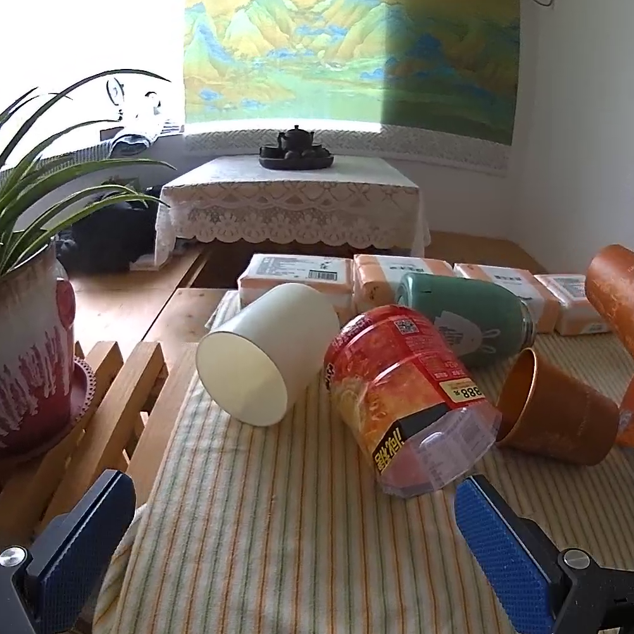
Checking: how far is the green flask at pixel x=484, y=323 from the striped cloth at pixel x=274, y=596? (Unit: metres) 0.251
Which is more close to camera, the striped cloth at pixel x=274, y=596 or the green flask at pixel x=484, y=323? striped cloth
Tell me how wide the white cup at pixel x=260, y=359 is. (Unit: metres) 0.068
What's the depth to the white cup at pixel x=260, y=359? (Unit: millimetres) 237
